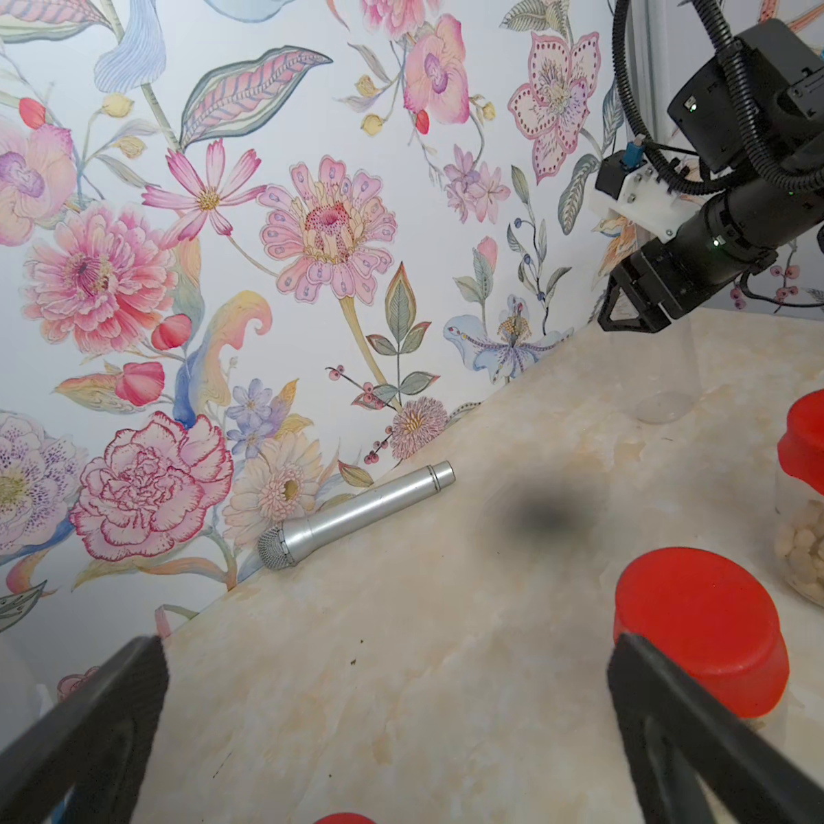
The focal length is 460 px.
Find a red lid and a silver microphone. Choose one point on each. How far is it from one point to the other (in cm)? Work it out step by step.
Red lid: pixel (691, 599), depth ≈ 21.6 cm
Silver microphone: pixel (288, 542), depth ≈ 50.6 cm
Offset across the image ≈ 25.8 cm
Depth offset = 50.6 - 21.6 = 29.0 cm
Straight-line distance = √(offset across the image² + depth offset²) = √(25.8² + 29.0²) = 38.8 cm
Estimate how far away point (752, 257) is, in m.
0.328
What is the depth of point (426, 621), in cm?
40.9
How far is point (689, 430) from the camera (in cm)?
47.3
